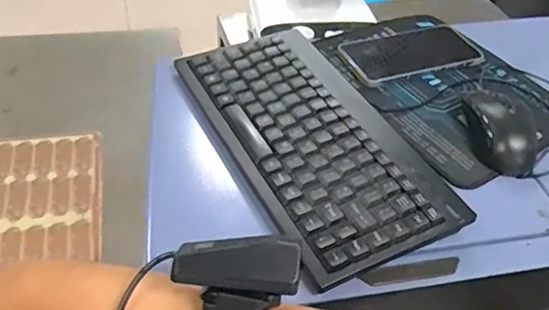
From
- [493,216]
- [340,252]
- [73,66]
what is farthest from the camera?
[73,66]

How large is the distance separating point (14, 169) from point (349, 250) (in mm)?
628

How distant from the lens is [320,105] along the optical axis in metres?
0.51

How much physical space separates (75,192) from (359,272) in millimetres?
550

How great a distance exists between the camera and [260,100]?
0.52 metres

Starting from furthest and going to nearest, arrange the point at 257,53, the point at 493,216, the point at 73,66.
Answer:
the point at 73,66 → the point at 257,53 → the point at 493,216

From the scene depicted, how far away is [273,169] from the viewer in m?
0.45

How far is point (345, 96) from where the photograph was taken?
51.6 cm

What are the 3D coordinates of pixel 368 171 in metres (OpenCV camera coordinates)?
(0.079, 0.014, 0.453)

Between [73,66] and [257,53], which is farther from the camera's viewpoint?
[73,66]

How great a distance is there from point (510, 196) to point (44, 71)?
85.3cm

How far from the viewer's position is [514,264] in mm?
430

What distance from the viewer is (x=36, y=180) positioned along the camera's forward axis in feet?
2.69

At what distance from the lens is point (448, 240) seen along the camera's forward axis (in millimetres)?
441

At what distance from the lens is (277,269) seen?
11.70 inches

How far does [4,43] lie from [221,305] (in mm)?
922

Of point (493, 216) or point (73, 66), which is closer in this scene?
point (493, 216)

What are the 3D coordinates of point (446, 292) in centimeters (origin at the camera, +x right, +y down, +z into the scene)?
(13.0, 10.3, 40.6)

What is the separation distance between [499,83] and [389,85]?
0.416 ft

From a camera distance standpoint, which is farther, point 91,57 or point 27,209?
point 91,57

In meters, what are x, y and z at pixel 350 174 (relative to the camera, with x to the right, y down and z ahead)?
(0.064, 0.017, 0.451)

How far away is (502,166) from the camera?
1.662ft
